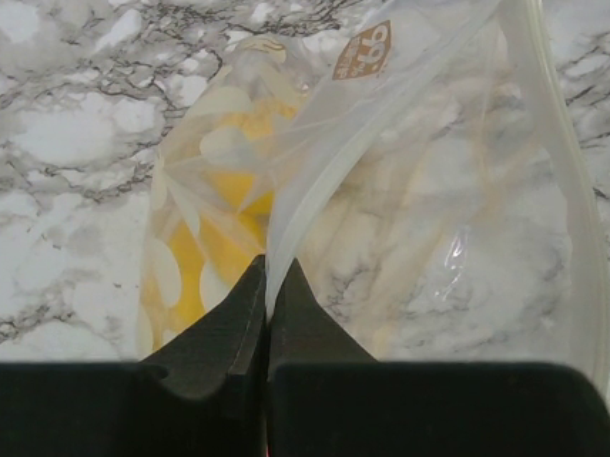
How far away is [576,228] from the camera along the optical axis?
317 mm

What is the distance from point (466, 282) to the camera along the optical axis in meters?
0.33

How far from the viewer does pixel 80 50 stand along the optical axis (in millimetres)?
390

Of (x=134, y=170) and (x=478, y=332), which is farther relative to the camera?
(x=134, y=170)

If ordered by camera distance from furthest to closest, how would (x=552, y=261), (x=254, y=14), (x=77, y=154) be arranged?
1. (x=77, y=154)
2. (x=254, y=14)
3. (x=552, y=261)

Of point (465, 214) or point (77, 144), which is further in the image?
point (77, 144)

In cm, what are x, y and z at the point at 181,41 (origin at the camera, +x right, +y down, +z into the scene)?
(-8.4, -12.7, 37.3)

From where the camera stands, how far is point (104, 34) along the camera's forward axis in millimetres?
386

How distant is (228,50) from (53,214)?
168mm

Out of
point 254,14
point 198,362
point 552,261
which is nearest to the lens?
point 198,362

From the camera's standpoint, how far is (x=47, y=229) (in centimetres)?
38.9

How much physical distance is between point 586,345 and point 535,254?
0.186ft

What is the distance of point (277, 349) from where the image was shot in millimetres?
86

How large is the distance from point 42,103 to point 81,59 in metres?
0.04

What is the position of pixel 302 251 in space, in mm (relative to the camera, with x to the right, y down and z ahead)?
(-1, 14, 350)

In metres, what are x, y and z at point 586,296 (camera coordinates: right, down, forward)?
(0.158, 0.038, 0.314)

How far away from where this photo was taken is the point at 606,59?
31.6cm

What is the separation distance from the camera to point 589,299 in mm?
314

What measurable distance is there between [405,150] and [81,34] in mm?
245

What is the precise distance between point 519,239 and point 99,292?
272 millimetres

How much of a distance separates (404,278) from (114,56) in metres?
0.25

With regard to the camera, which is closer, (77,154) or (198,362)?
(198,362)

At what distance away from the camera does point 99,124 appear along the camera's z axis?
1.261ft
